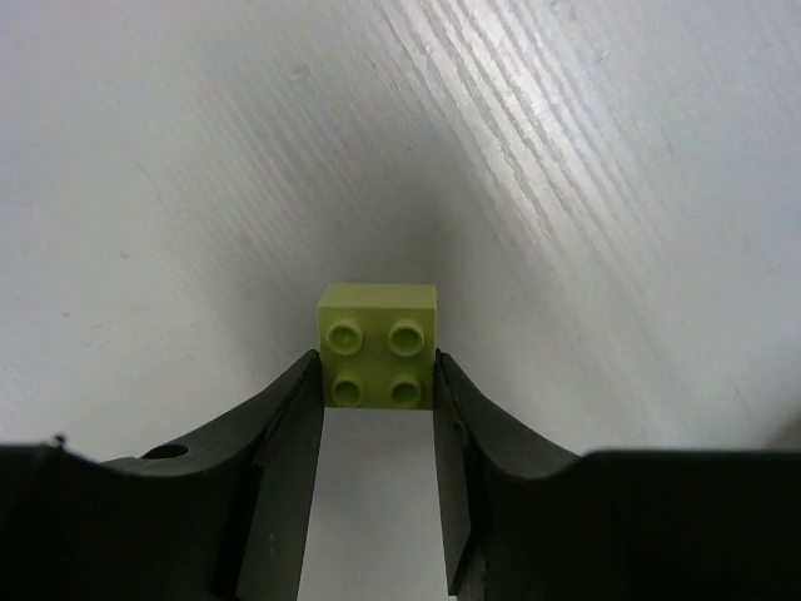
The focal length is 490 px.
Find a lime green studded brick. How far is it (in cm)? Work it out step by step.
Location: (377, 326)
Endpoints: (376, 407), (377, 284)
Size in pixels = sqrt((377 - 376)**2 + (407 - 284)**2) = 123 px
True size ~ 3.7 cm
Distance = focal length * true size / size in pixels = 490 * 3.7 / 123 = 14.7 cm
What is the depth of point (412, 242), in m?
0.16
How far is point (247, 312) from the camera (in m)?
0.17
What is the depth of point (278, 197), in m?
0.15
